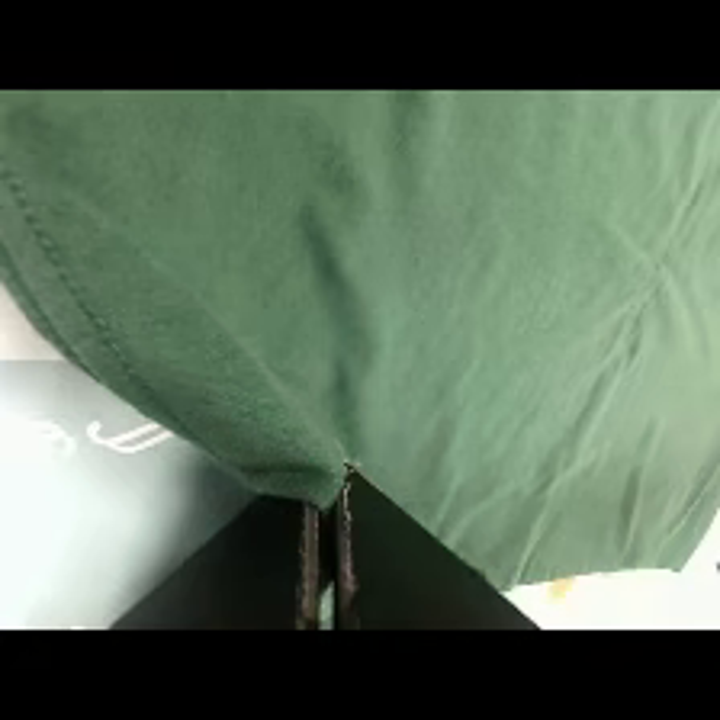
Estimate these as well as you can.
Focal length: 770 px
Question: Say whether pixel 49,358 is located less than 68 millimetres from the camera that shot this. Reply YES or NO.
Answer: NO

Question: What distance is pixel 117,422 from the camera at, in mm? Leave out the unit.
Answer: 181

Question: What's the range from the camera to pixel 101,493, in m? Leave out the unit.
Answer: 0.186

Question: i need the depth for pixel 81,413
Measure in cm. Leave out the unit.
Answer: 17.4

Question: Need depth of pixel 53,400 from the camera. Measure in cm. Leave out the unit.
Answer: 16.8

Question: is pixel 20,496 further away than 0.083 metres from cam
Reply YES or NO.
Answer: YES

